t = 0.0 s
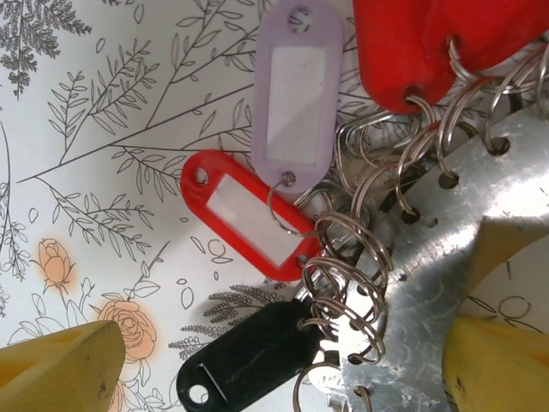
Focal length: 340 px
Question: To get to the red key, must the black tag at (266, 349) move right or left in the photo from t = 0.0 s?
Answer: right

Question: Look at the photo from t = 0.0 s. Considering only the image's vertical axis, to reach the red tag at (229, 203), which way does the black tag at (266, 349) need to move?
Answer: up

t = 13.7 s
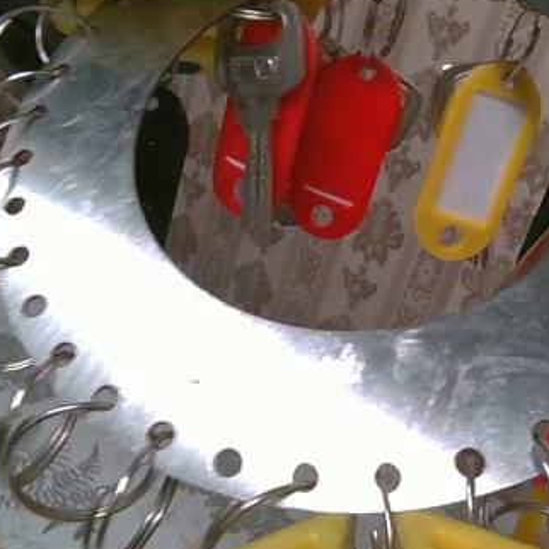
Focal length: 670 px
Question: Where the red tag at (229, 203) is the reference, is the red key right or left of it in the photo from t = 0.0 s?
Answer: right

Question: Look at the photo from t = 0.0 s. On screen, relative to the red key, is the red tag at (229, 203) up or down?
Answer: down

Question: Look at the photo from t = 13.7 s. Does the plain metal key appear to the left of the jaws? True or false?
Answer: true

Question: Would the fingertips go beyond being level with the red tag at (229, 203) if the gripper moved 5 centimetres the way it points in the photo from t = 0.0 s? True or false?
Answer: true

